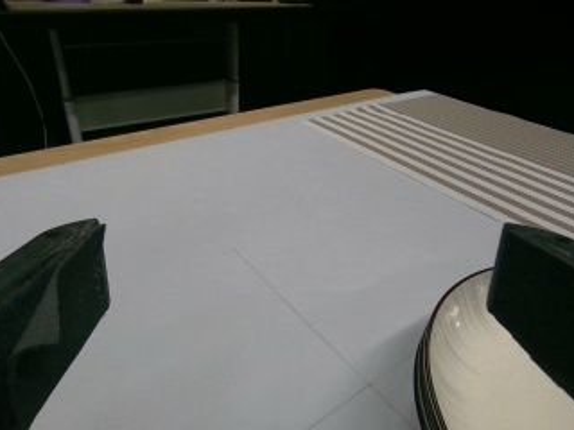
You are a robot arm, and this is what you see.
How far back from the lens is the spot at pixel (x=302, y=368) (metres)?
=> 0.211 metres
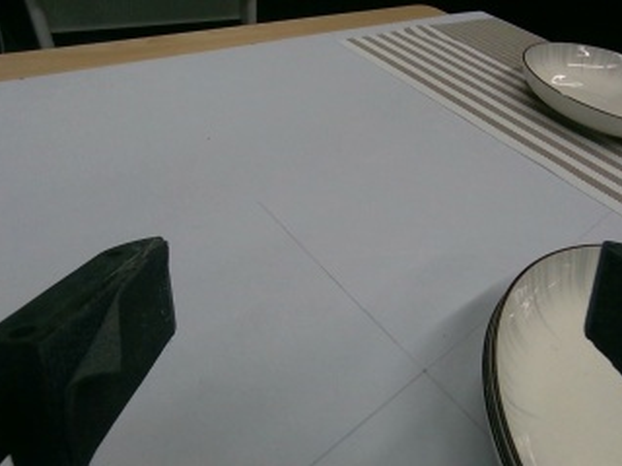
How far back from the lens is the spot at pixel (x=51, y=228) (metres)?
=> 0.228 metres
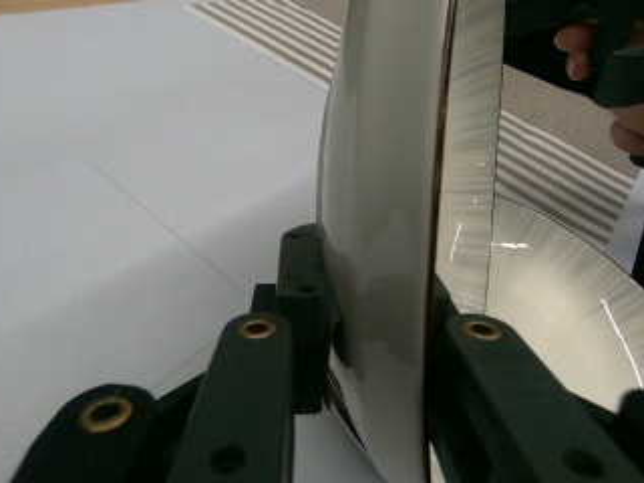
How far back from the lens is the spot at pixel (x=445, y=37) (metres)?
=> 0.063 metres
